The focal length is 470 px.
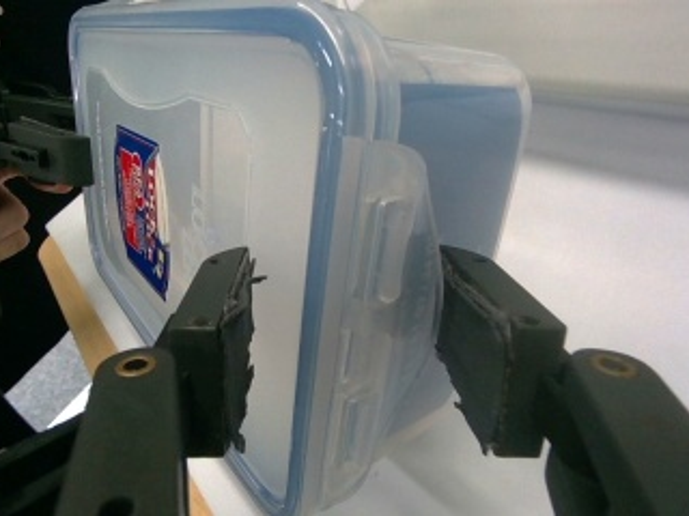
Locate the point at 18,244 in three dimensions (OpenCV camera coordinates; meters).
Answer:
(-0.208, -0.009, 0.280)

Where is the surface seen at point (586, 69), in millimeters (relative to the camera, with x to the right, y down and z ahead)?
(124, -97, 250)

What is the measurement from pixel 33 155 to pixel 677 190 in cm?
27.8

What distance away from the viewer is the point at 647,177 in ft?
0.703

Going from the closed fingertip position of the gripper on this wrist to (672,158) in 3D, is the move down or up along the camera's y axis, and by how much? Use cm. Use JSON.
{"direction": "up", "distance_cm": 5.0}

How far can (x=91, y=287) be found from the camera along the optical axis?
347mm

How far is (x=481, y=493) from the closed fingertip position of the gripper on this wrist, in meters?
0.103

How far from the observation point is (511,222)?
0.229 metres

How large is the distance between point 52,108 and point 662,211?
0.983 feet

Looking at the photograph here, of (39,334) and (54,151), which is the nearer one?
(54,151)

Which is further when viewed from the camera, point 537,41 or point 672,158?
point 537,41

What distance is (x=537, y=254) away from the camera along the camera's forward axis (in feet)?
0.697

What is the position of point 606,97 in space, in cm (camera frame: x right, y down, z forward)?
(12.8, -7.9, 24.1)

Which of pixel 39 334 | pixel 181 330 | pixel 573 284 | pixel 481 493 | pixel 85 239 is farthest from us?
pixel 39 334

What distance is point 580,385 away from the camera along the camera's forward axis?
6.7 centimetres

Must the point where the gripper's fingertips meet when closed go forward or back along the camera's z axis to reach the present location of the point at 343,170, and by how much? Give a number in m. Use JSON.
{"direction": "back", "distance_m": 0.031}

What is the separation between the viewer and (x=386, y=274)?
0.313ft

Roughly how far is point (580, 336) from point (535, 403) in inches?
4.81

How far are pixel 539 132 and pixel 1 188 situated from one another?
1.032 ft

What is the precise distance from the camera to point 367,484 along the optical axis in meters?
0.181

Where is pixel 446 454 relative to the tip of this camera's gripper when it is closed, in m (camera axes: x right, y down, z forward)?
(0.039, 0.067, 0.064)

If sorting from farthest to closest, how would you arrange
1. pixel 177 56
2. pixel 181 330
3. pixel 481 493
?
pixel 481 493, pixel 177 56, pixel 181 330

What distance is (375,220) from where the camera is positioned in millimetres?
89

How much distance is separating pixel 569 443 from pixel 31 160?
0.757 feet

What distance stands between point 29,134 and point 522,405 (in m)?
0.228

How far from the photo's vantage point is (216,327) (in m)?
0.069
